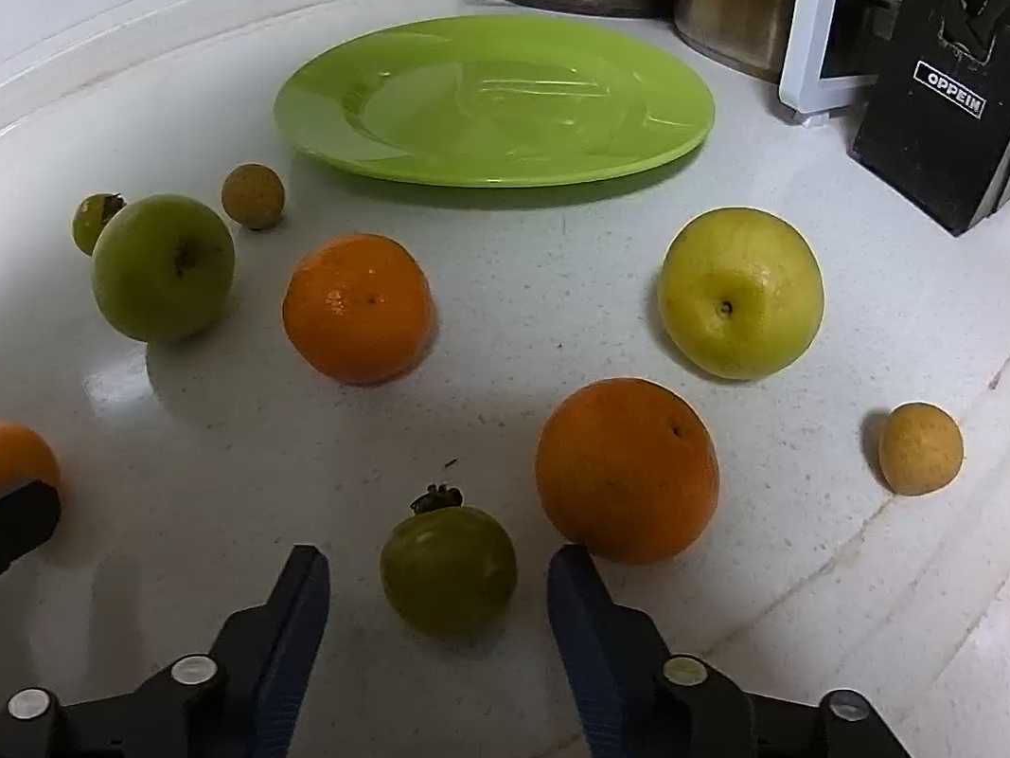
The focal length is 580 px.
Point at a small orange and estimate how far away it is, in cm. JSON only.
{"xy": [359, 312], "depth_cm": 14.7}
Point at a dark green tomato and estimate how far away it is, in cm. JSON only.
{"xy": [448, 564], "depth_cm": 11.0}
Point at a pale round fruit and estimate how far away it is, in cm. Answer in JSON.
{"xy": [921, 449], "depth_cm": 11.8}
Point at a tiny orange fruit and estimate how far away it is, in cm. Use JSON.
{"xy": [6, 453], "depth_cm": 13.3}
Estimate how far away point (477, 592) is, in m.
0.110
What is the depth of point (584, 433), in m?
0.117
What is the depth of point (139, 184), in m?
0.265
